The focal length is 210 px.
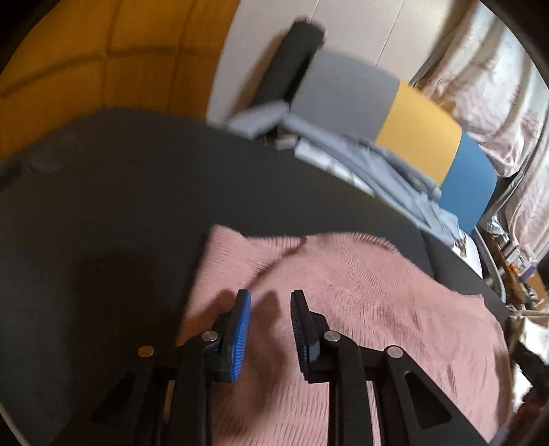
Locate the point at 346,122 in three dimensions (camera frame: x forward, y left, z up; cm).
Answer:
(72.3, -30.6, 46.5)

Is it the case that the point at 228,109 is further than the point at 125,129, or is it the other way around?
the point at 228,109

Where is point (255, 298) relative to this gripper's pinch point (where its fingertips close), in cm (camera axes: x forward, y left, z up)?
(0.5, 1.0, -0.5)

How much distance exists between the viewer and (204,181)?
0.24 meters

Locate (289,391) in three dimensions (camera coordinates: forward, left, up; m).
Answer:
(0.091, -0.010, -0.082)

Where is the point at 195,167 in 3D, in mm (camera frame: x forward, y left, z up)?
(252, 97, 92)

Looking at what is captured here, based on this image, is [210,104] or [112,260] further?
[210,104]

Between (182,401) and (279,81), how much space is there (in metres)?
1.03

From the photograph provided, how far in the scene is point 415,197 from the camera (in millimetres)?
646

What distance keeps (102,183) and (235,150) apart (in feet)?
0.67

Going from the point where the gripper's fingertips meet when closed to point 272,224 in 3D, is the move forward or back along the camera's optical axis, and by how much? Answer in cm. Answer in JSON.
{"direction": "forward", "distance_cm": 9.2}

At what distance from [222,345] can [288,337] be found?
5.4cm

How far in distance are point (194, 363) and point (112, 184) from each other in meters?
0.23

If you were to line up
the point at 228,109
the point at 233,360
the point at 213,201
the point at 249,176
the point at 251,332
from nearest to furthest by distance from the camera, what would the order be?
the point at 233,360 → the point at 251,332 → the point at 213,201 → the point at 249,176 → the point at 228,109

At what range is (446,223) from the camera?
0.61 m

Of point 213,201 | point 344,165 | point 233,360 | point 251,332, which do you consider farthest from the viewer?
point 344,165

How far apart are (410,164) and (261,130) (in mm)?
574

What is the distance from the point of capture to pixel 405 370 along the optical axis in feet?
0.17

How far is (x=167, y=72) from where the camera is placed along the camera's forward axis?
621mm

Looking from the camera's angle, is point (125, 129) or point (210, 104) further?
point (210, 104)

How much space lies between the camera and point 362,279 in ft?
0.57

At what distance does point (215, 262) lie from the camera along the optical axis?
5.78 inches

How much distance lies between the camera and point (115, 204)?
0.17m

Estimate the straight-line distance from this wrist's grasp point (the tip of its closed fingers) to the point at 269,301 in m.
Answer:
0.009

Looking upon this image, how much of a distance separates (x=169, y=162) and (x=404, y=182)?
0.76 m

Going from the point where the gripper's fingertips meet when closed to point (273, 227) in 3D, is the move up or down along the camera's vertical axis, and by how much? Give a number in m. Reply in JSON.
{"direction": "up", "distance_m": 0.046}

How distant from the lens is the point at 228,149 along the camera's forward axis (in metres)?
0.31
